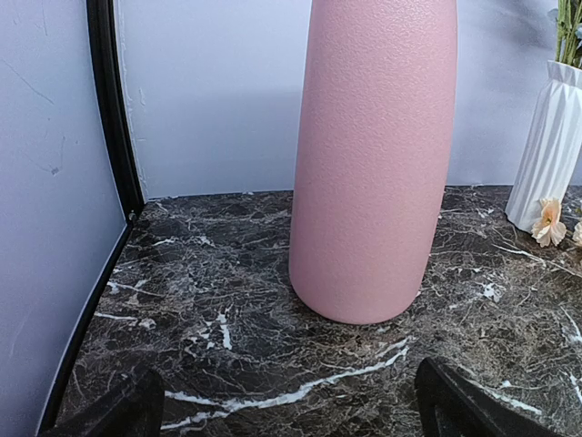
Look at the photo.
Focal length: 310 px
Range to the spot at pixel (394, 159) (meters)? approximately 0.171 meters
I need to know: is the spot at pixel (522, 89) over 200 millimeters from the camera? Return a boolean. true
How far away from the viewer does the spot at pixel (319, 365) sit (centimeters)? approximately 21.7 centimeters
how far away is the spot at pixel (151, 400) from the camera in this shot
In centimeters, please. approximately 8.3 centimeters
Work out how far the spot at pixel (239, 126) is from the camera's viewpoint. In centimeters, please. approximately 43.4 centimeters
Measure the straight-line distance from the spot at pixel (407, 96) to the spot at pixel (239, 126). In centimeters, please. approximately 31.8 centimeters
